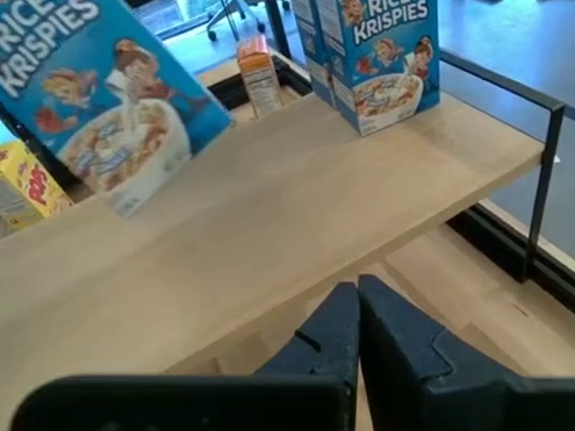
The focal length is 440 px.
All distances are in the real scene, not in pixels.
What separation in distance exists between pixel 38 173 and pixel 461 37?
9.029 feet

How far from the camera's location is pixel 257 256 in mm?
283

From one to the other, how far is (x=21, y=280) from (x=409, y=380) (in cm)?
33.5

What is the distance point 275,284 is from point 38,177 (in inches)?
17.54

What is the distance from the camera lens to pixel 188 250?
0.994ft

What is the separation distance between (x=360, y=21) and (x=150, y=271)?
21.6 centimetres

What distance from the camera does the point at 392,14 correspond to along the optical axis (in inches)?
11.41

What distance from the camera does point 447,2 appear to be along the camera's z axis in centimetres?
315.6

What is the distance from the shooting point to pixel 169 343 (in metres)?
0.25

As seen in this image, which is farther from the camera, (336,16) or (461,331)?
(461,331)

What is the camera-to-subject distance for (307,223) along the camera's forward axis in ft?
0.96

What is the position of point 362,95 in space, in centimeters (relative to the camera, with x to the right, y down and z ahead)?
(5.5, -8.8, 32.2)

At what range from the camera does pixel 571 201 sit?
1534mm

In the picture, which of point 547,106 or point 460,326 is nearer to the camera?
point 547,106

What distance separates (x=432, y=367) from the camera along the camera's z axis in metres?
0.06

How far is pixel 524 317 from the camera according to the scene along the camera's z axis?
1.177 ft

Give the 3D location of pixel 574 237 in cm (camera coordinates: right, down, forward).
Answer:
(96.6, 7.3, 142.0)

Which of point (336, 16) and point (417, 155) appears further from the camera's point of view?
point (417, 155)

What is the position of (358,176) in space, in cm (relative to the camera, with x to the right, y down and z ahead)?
(5.1, -2.8, 31.4)

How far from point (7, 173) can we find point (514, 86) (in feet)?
1.72

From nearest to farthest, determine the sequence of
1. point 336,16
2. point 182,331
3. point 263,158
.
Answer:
point 182,331 → point 336,16 → point 263,158

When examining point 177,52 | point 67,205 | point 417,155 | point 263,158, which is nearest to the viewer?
point 417,155

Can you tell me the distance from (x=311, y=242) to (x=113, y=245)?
0.492 feet
